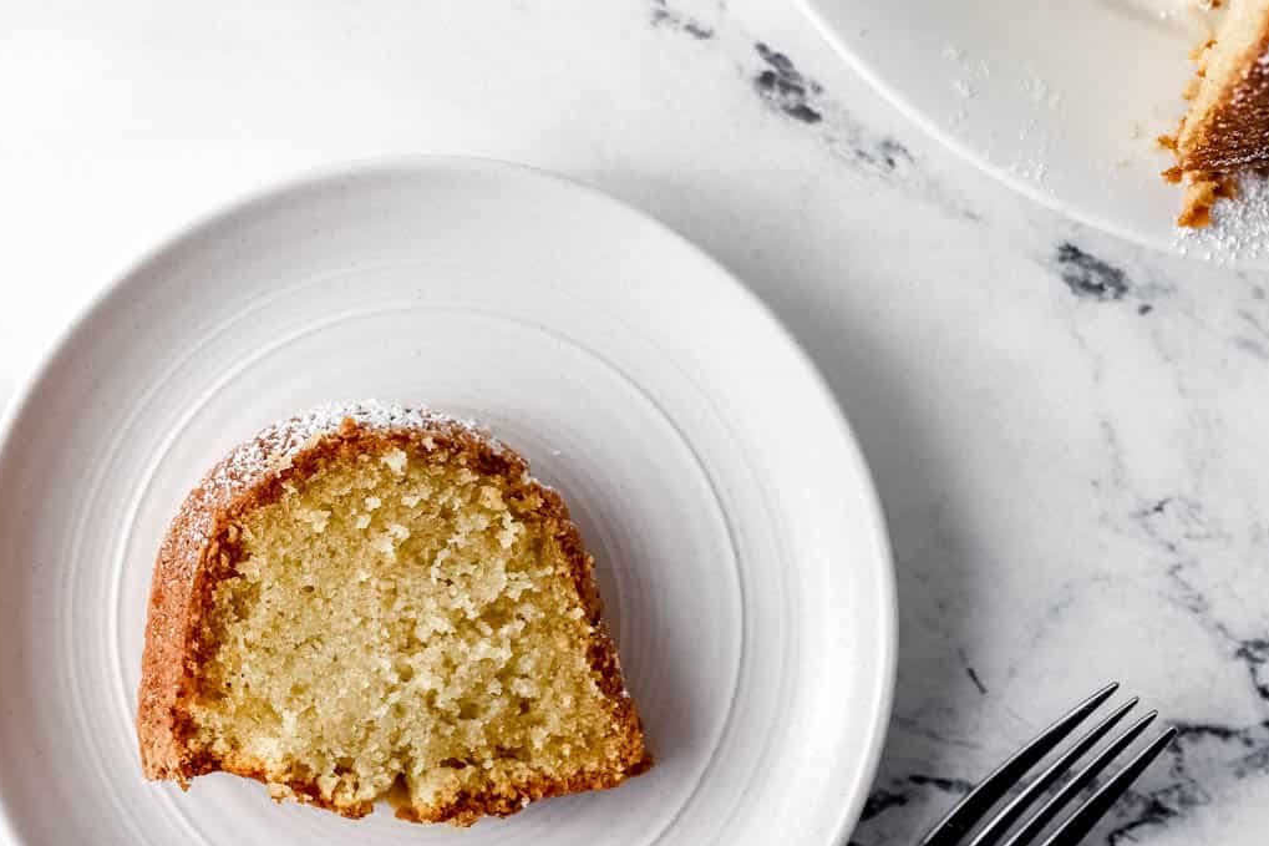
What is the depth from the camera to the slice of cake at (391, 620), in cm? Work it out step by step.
Edge pixels: (137, 725), (642, 725)
Actual size across the line of sight: about 10.0 cm
Apparent size = 642 - 137 = 505 px
Focal length: about 4020 px
Depth = focal length * actual size / apparent size = 4020 * 10.0 / 505 = 79.6 cm
